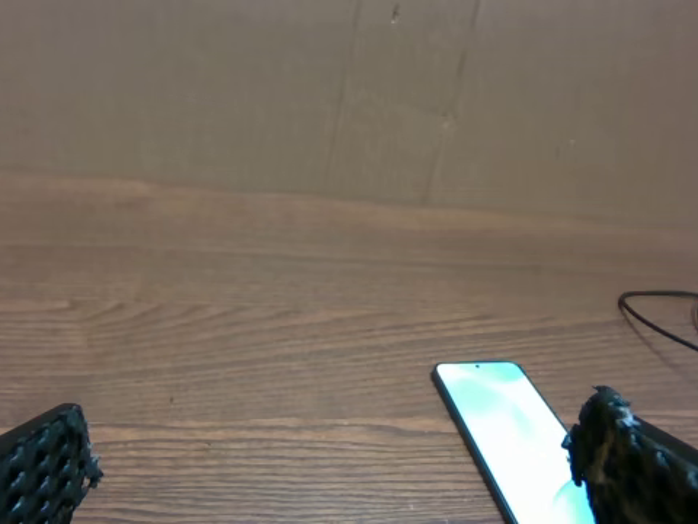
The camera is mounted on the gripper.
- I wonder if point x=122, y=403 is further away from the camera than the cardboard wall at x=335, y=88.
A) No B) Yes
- A) No
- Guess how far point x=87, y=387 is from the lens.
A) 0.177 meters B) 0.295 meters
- B) 0.295 meters
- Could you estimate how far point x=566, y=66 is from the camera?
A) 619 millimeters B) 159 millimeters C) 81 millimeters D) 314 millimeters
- A) 619 millimeters
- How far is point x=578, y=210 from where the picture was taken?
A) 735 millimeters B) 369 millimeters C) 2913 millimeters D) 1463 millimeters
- A) 735 millimeters
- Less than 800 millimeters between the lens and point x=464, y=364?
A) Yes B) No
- A) Yes
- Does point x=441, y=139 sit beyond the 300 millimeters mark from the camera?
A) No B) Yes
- B) Yes
